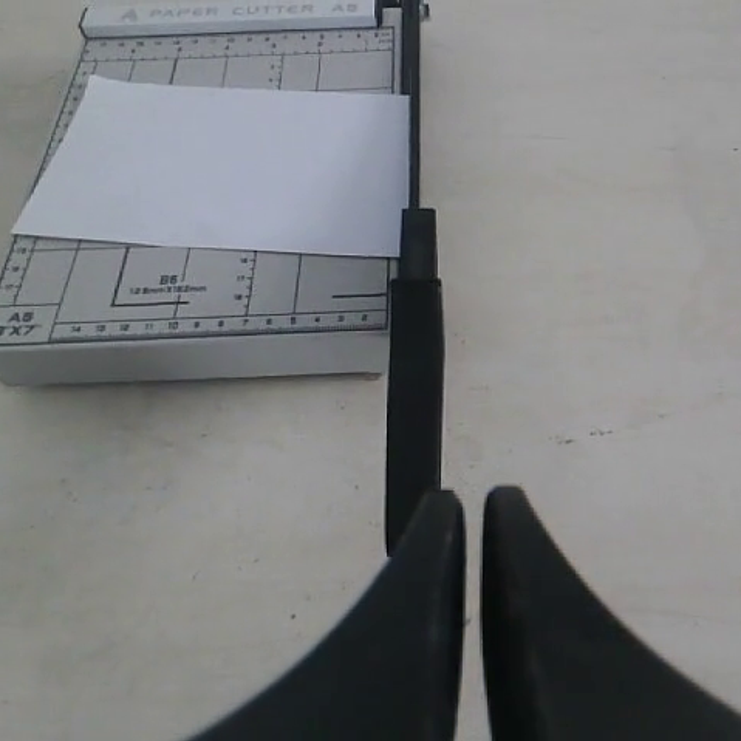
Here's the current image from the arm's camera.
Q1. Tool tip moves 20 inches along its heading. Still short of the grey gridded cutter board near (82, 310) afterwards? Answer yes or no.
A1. no

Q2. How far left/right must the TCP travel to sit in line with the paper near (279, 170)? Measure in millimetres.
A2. left 93 millimetres

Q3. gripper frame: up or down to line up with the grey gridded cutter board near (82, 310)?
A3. down

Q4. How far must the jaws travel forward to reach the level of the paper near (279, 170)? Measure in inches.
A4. about 10.9 inches

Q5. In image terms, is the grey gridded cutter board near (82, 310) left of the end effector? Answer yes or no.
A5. yes

